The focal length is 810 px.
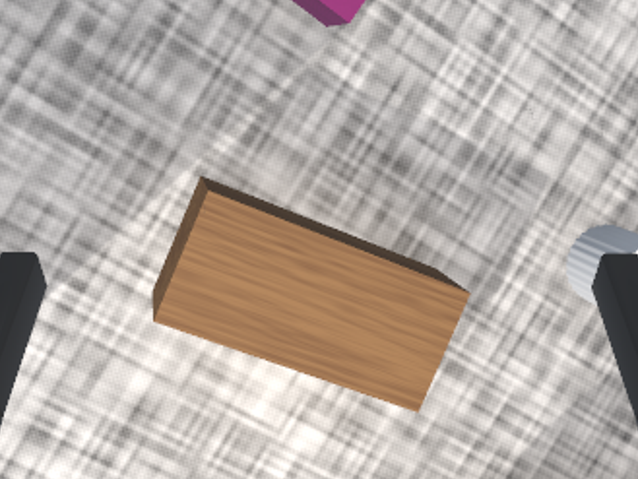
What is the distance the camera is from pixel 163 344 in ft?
0.866

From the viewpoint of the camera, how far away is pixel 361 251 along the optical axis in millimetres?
240

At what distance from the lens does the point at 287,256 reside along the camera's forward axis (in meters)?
0.235

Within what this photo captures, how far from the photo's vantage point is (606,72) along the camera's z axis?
276 mm

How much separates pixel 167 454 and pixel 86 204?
8.7 cm

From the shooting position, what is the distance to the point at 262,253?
234 mm

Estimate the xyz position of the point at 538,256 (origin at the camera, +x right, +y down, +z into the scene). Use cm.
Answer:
(7.6, 0.6, 28.6)

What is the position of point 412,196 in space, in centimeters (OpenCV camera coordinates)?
(3.1, -1.4, 27.1)

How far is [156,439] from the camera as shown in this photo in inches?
10.64

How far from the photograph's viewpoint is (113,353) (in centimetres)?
26.1

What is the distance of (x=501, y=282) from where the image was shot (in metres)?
0.285

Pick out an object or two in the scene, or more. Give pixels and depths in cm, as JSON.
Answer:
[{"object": "cap", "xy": [625, 243], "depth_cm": 26.6}]
